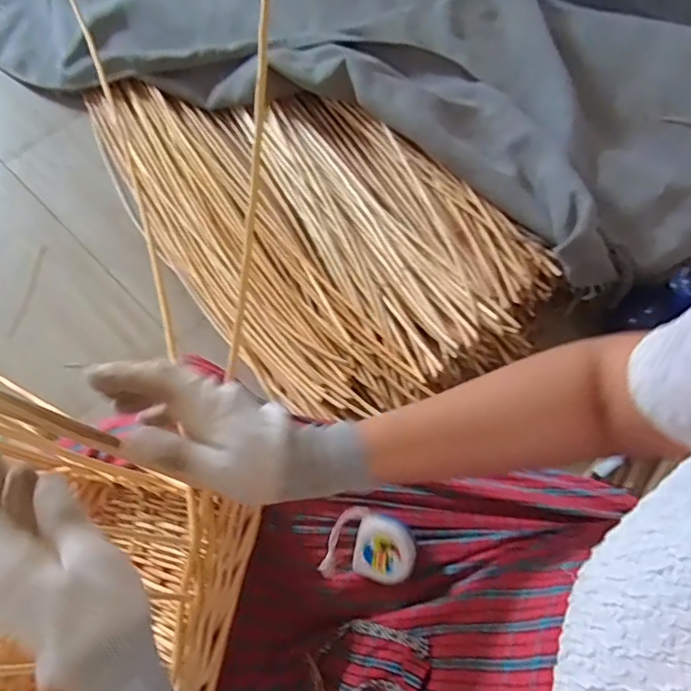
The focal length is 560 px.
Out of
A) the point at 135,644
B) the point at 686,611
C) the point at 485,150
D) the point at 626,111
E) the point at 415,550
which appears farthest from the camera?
the point at 626,111

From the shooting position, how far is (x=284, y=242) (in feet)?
3.474

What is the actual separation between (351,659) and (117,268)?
854mm

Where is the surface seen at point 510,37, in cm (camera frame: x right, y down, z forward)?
(31.6, -60.1, 118.8)

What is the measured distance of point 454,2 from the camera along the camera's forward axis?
125.0 cm

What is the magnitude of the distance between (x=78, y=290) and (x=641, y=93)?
44.07 inches

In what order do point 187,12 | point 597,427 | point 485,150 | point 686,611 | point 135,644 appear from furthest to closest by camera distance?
point 187,12 → point 485,150 → point 597,427 → point 135,644 → point 686,611

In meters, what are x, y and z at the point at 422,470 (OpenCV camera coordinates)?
(0.053, 0.089, 0.400)

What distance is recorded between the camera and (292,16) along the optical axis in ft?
4.112

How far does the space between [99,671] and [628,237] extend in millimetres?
970

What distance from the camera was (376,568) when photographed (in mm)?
473

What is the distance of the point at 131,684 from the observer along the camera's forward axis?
26.5 cm

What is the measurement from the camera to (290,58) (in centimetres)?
110.7

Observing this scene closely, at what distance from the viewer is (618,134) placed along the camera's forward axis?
1.146 metres

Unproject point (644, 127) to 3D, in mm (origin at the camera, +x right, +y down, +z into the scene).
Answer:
(548, -399, 1133)

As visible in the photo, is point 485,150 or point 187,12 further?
point 187,12

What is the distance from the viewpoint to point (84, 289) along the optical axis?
3.328 feet

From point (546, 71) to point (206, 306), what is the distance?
78.1 centimetres

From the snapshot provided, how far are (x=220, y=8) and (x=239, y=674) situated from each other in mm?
1316

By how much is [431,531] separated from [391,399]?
1.439ft

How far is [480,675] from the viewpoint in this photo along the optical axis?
376mm

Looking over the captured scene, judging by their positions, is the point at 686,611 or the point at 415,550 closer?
the point at 686,611

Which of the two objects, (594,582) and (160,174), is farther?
(160,174)
